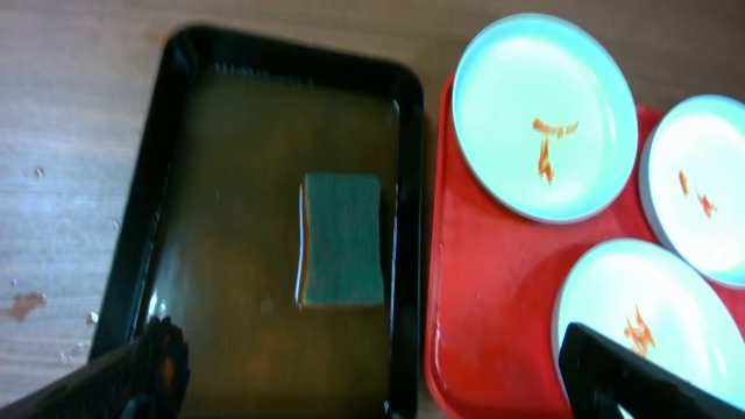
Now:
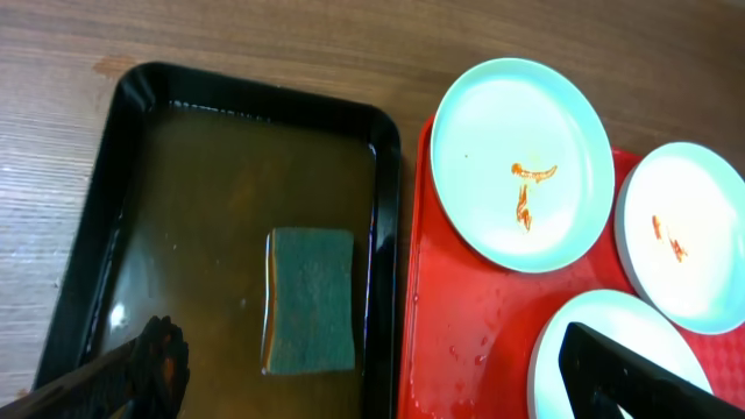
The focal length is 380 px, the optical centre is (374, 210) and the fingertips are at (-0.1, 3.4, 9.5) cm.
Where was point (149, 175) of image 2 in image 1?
[193, 130]
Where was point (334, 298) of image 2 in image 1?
[363, 238]
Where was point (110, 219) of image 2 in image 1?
[160, 168]
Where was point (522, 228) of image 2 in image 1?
[544, 181]
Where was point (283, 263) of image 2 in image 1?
[315, 205]
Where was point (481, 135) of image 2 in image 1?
[502, 92]
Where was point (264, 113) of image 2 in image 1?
[295, 74]
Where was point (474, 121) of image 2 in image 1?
[494, 79]
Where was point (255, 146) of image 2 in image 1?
[287, 104]
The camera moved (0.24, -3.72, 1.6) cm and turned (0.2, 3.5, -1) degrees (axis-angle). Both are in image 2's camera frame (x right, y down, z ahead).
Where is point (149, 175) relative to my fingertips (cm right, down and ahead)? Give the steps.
In image 1: (193, 130)
Lens distortion: small
With the camera's turn undone = (193, 130) rotated by (-0.2, -3.5, 1) degrees = (165, 125)
Parallax in y = 125 - 175 = -50 px
Pixels from centre = 125 - 210 = -85 px
Depth = (focal length × move down - pixels from centre × move ahead) / parallax = (380 × (-3.72) - (-85) × 1.6) / (-50) = (-1413.6 - (-136)) / (-50) = -1277.6 / (-50) = 25.6 cm
Right of the camera ≈ -15.3 cm
Down from the camera ≈ -2.4 cm
Offset = (right, down, depth) - fingertips = (-15.3, -2.4, 25.6) - (-0.1, 3.4, 9.5) = (-15.2, -5.8, 16.1) cm
Between the fingers? no
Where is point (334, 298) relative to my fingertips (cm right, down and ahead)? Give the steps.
In image 1: (363, 238)
Lens distortion: small
With the camera's turn undone = (363, 238) rotated by (-0.2, -3.5, 1) degrees = (339, 239)
Parallax in y = 239 - 298 = -59 px
Pixels from centre = 239 - 210 = 29 px
Depth = (focal length × move down - pixels from centre × move ahead) / parallax = (380 × (-3.72) - 29 × 1.6) / (-59) = (-1413.6 - 46.4) / (-59) = -1460 / (-59) = 24.7 cm
Right of the camera = (x - centre x) × depth / focal length = (334 - 374) × 24.7 / 380 = -2.6 cm
Down from the camera = (y - centre y) × depth / focal length = (298 - 210) × 24.7 / 380 = 5.7 cm
Offset = (right, down, depth) - fingertips = (-2.6, 5.7, 24.7) - (-0.1, 3.4, 9.5) = (-2.5, 2.3, 15.2) cm
Between the fingers? no
